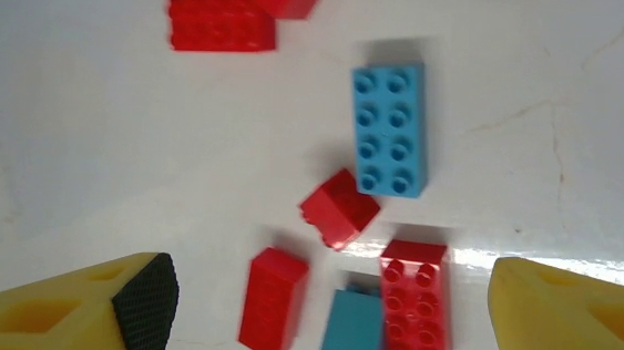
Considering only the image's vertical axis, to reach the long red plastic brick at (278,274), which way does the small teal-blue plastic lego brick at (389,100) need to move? down
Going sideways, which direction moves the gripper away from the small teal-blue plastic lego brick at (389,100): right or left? left
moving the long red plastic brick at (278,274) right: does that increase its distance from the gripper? no
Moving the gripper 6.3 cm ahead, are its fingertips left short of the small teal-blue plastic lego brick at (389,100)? yes
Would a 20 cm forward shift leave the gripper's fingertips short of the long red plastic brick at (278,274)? no
